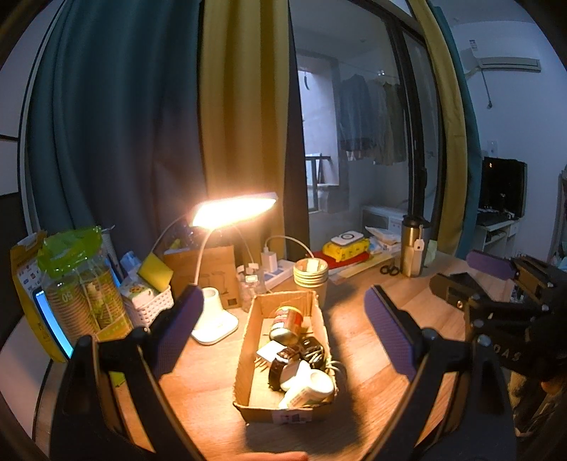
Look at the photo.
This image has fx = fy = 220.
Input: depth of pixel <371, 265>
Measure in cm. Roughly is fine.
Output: approximately 62 centimeters
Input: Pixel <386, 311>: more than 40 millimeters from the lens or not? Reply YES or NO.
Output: YES
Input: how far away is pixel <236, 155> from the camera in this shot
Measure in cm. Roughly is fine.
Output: approximately 52 centimeters
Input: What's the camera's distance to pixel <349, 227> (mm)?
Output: approximately 2567 millimeters
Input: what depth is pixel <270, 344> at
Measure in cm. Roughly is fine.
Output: approximately 34 centimeters
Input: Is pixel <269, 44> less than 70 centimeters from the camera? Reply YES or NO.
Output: YES
